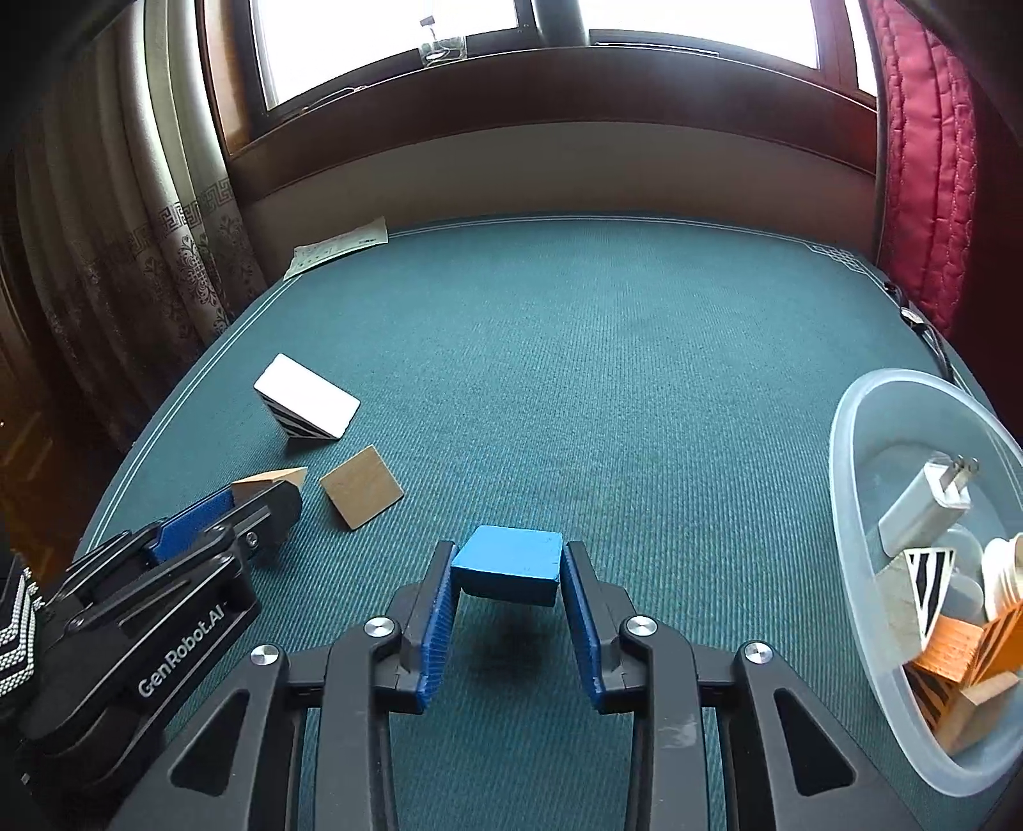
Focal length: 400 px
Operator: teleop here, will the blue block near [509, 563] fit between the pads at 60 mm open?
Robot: yes
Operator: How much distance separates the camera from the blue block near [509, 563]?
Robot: ~0.109 m
